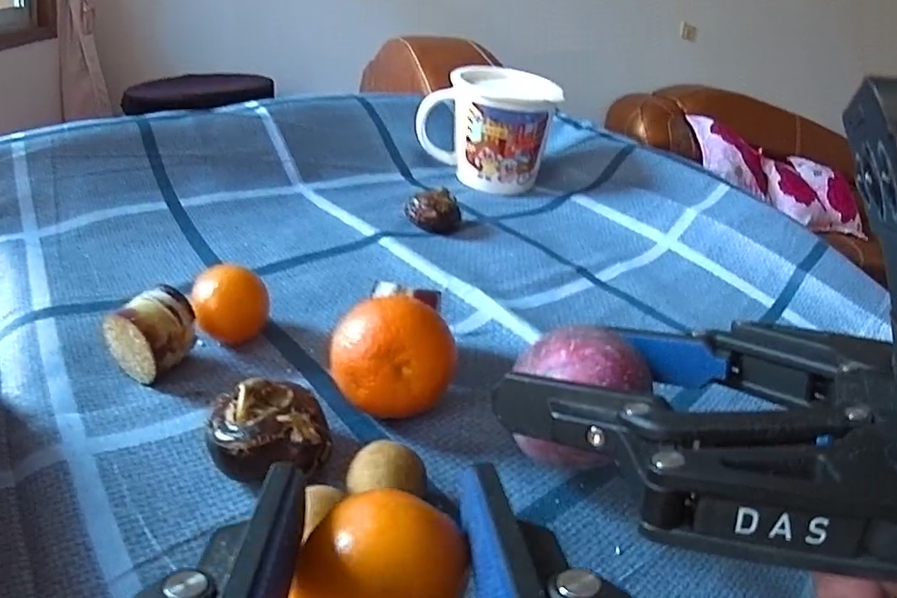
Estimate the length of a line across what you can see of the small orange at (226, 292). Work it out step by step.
True size ≈ 3.8 cm
Endpoints: (217, 264), (243, 342)
Apparent size = √((243 - 217)² + (342 - 264)²) = 82 px
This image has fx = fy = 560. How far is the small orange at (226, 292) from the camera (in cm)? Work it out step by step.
Distance = focal length × true size / apparent size = 560 × 3.8 / 82 = 26.0 cm
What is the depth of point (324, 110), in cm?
46.5
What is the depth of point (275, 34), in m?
2.15
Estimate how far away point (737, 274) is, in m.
0.35
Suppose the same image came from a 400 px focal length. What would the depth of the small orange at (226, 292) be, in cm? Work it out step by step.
Distance = focal length × true size / apparent size = 400 × 3.8 / 82 = 18.5 cm
